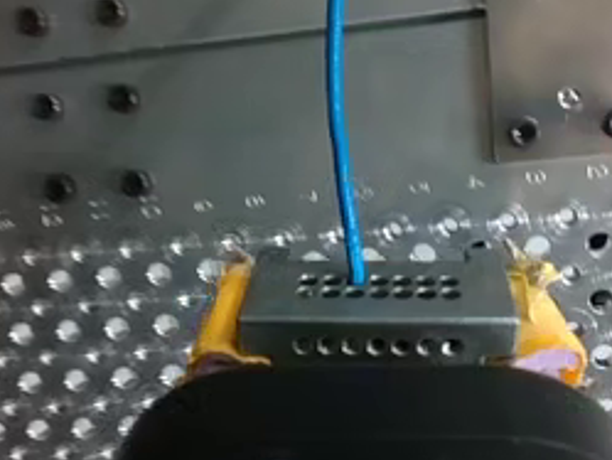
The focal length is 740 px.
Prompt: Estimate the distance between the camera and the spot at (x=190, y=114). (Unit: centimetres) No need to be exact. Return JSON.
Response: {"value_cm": 28}

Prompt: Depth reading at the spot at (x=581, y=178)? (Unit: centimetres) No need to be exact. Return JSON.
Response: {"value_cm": 26}

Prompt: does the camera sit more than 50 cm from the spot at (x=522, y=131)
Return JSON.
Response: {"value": false}

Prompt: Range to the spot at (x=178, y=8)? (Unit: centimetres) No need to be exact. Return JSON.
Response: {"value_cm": 27}

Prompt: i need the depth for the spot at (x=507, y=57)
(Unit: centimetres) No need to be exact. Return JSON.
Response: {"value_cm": 26}

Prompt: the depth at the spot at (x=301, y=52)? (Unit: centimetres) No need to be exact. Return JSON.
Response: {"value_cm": 27}

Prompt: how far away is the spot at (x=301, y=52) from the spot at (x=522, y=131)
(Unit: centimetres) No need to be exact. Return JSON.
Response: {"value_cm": 8}

